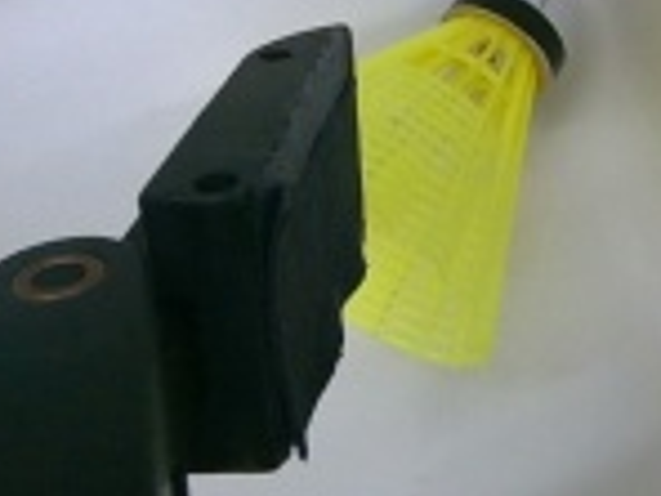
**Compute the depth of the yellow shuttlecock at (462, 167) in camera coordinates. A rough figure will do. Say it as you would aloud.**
seven inches

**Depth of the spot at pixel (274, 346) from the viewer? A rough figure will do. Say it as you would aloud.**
three inches

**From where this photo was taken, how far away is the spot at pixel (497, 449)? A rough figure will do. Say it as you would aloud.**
eight inches

